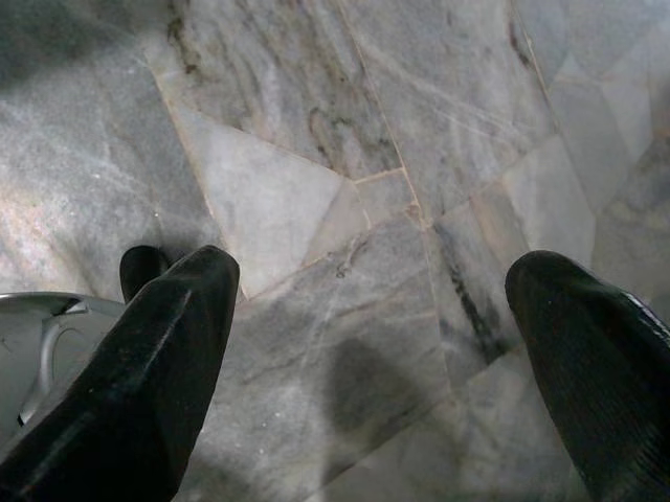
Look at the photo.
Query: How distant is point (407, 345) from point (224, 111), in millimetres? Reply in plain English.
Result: From point (224, 111) to point (407, 345) it is 478 mm.
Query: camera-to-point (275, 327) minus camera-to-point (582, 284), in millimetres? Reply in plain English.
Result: Subtracting the depth of point (582, 284) from that of point (275, 327) gives 579 mm.
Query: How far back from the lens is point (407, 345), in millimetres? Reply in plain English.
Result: Point (407, 345) sits 720 mm from the camera.
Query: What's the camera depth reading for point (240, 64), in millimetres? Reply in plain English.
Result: From the viewpoint of this photo, point (240, 64) is 637 mm away.
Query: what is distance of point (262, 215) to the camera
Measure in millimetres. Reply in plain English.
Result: The photo places point (262, 215) at a depth of 647 mm.
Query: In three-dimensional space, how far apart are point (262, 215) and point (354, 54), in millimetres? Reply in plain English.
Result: Taking depth into account, point (262, 215) and point (354, 54) are 306 mm apart.
